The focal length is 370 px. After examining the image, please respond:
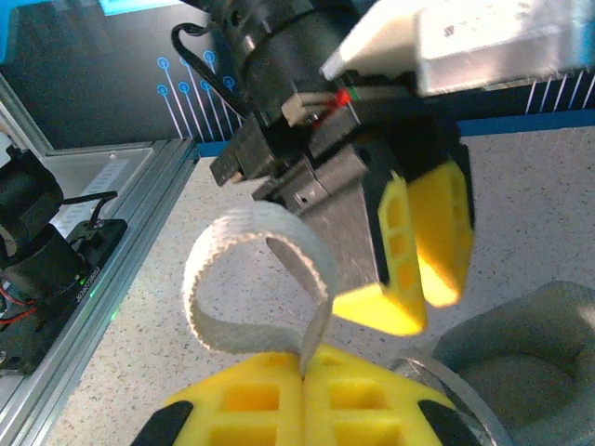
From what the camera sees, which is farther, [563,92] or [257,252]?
[563,92]

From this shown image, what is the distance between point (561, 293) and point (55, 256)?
0.408m

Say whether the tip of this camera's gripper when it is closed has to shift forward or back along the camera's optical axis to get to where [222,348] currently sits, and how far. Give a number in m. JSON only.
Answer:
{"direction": "back", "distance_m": 0.024}

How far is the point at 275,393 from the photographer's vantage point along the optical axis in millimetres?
69

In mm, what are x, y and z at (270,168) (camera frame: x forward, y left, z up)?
(132, 10, 21)

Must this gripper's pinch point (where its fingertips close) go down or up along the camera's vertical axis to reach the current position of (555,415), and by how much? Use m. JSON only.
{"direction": "down", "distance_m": 0.049}

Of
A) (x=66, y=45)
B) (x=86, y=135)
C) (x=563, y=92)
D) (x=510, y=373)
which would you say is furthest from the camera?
(x=86, y=135)

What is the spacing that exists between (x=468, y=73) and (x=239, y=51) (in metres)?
0.101

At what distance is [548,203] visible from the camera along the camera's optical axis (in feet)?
1.236

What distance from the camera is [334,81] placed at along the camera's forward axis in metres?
0.129

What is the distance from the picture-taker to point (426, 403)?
0.202 feet

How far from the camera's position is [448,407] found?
0.061 metres

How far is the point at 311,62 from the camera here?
14.0cm

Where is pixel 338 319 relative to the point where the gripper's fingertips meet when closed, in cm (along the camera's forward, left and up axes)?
(22.1, -3.3, -4.5)

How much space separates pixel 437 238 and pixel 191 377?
23.2 cm

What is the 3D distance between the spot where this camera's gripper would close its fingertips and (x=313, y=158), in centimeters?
7.3

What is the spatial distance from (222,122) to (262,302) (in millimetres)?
358

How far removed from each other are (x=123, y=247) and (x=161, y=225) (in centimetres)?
5.1

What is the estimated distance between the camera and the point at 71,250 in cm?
37.9

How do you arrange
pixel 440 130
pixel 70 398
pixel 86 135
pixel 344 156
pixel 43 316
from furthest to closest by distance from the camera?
1. pixel 86 135
2. pixel 43 316
3. pixel 70 398
4. pixel 440 130
5. pixel 344 156

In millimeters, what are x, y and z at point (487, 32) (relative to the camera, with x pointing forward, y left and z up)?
(87, -46, 47)

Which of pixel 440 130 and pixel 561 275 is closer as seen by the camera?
pixel 440 130

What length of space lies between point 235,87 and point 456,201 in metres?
0.465

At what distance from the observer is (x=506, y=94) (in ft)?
1.667

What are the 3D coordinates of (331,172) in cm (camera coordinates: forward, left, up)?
(12.7, -1.1, 1.9)

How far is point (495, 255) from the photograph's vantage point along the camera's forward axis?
1.109 ft

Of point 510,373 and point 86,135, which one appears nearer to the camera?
point 510,373
